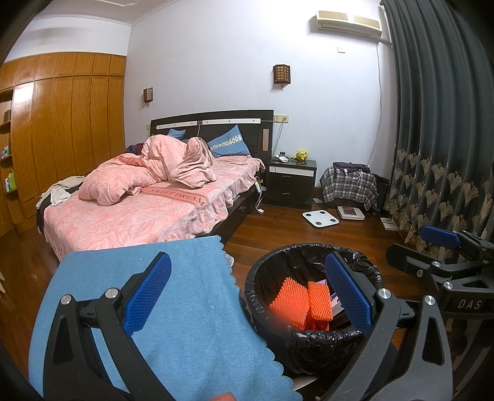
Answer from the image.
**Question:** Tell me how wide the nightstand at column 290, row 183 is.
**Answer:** Approximately 0.493 m.

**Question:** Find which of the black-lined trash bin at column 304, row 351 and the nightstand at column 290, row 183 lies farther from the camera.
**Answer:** The nightstand.

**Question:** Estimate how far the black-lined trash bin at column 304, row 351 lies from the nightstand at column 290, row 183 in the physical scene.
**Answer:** Approximately 1.755 m.

